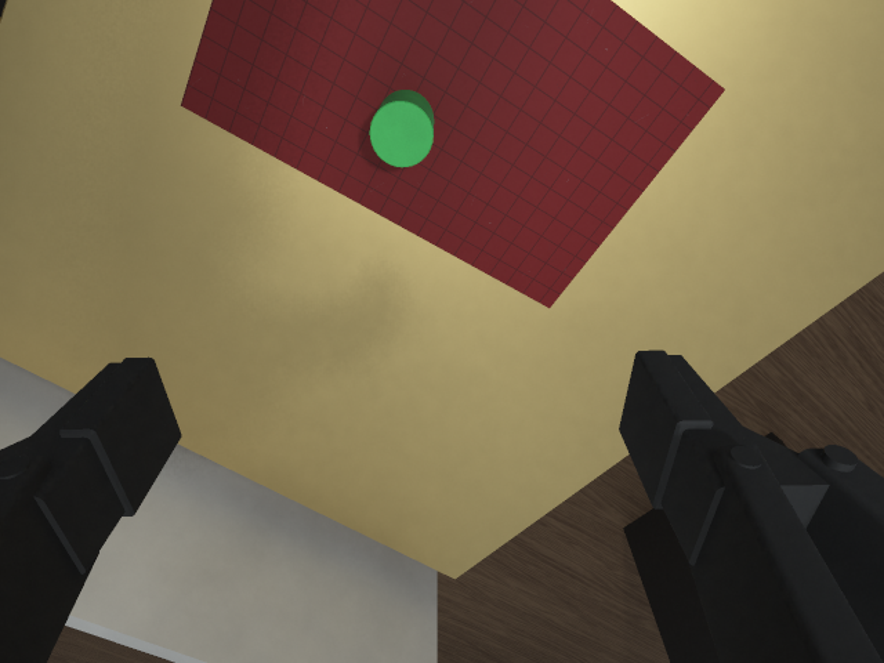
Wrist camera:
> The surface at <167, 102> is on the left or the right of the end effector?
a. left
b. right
a
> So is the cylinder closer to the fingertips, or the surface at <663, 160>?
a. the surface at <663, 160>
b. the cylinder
b
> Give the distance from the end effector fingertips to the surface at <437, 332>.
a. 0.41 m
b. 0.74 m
a
